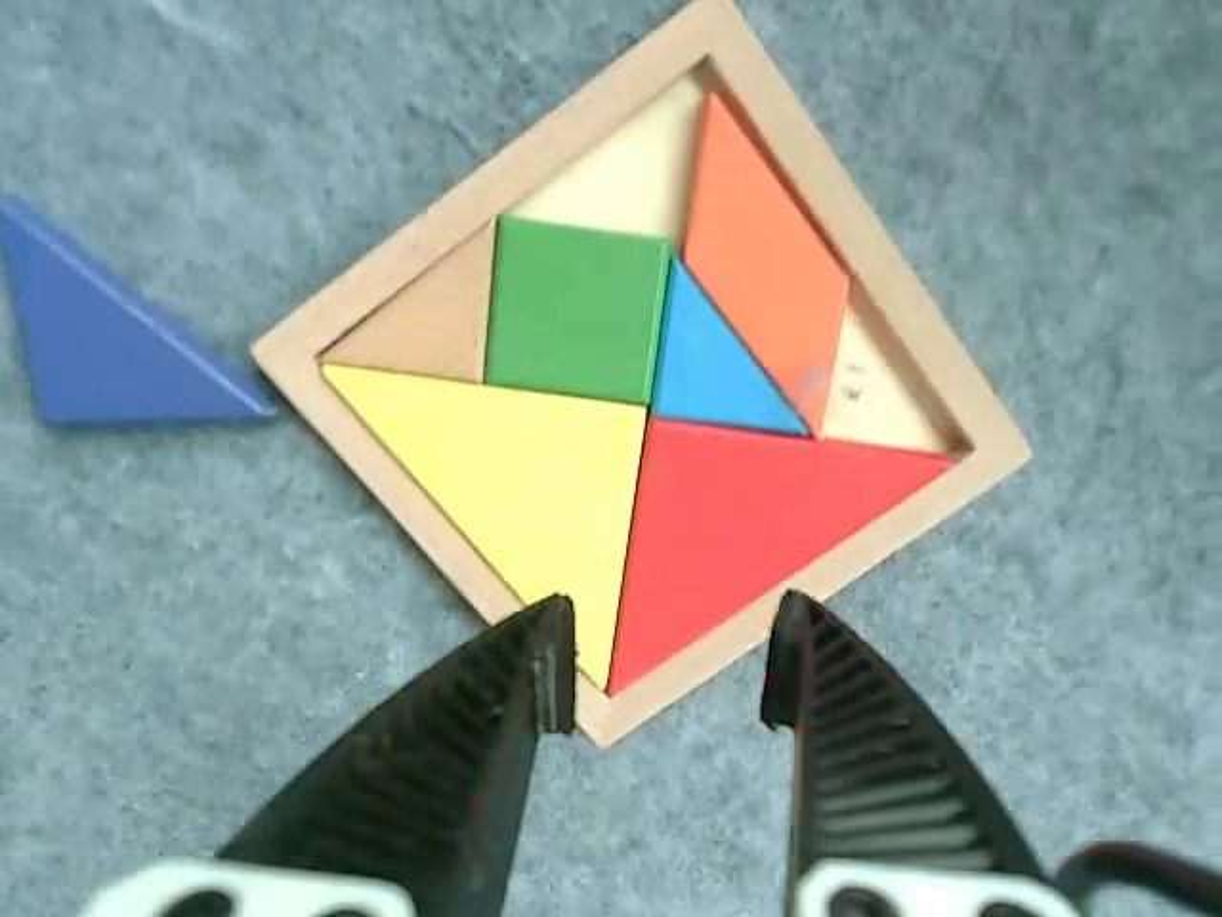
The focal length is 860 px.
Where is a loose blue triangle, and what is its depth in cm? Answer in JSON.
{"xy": [105, 335], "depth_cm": 17.5}
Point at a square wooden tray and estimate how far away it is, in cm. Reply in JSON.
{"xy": [287, 356], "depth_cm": 17.7}
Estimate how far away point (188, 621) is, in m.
0.20
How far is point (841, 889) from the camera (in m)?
0.07
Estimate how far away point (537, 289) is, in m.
0.17
